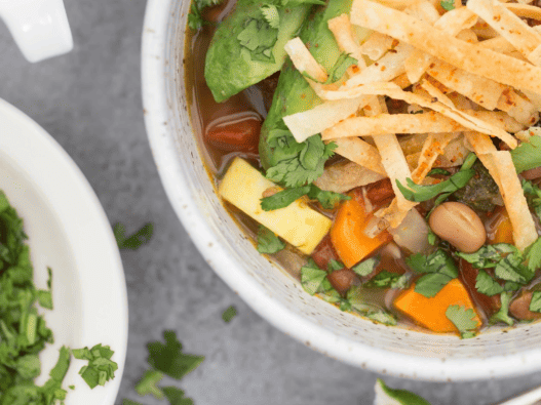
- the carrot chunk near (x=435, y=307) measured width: 1.2 cm
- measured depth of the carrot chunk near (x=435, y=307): 34.7 cm
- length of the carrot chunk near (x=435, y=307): 2.3 cm
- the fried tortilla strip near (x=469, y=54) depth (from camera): 31.1 cm
